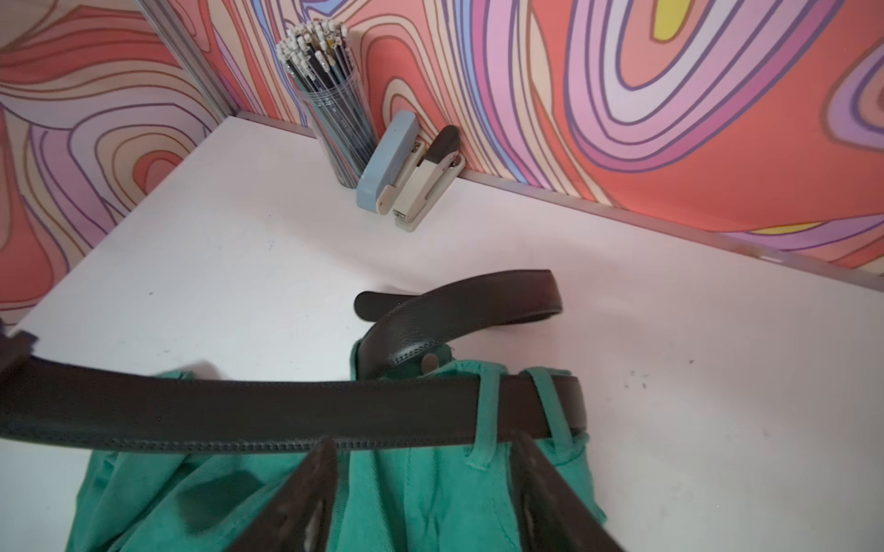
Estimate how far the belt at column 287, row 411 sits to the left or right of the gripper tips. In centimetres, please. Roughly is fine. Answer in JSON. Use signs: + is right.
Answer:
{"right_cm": -8}
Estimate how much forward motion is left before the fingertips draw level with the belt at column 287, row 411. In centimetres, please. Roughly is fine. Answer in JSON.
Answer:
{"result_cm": 5}
